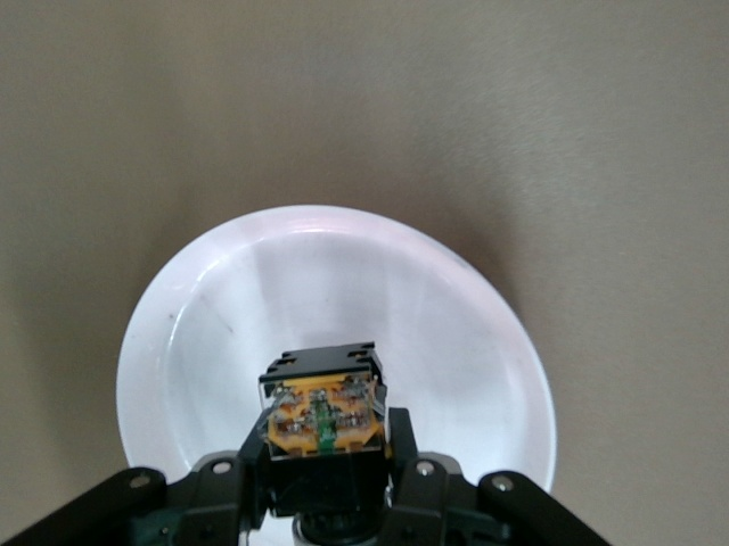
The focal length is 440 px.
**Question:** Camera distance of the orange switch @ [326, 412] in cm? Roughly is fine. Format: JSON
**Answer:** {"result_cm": 14}

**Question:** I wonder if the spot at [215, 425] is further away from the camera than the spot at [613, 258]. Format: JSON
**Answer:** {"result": true}

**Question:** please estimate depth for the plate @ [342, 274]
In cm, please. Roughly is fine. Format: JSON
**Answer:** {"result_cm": 18}

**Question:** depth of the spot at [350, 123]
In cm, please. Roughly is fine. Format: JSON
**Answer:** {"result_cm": 18}

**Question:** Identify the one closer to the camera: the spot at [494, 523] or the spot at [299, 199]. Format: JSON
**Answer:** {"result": "spot at [494, 523]"}

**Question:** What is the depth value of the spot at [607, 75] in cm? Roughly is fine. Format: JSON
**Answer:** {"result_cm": 16}

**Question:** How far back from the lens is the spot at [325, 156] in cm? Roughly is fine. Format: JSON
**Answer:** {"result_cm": 18}

